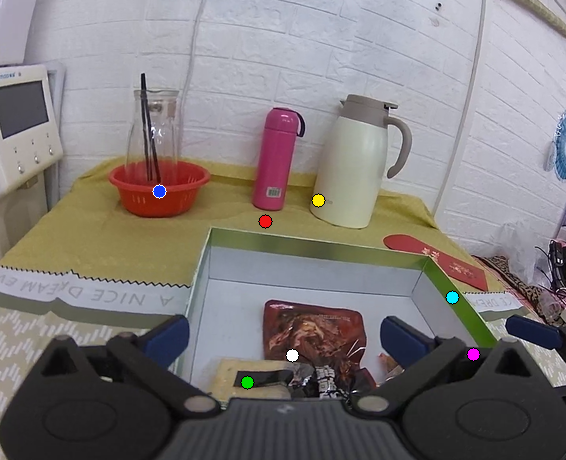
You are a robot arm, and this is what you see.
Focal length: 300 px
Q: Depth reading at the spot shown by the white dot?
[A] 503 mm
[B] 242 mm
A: B
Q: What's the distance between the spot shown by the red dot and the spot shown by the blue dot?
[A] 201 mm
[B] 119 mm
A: A
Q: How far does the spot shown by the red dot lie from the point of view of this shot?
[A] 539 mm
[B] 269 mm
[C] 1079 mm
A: A
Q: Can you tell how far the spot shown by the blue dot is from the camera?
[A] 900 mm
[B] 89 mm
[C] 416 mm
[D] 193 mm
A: C
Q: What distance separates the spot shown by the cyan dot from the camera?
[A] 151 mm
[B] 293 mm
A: B
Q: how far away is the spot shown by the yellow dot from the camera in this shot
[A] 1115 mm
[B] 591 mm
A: B
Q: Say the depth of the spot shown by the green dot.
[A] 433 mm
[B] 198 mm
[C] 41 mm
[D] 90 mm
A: B
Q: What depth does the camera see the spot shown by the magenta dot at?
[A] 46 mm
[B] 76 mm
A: B
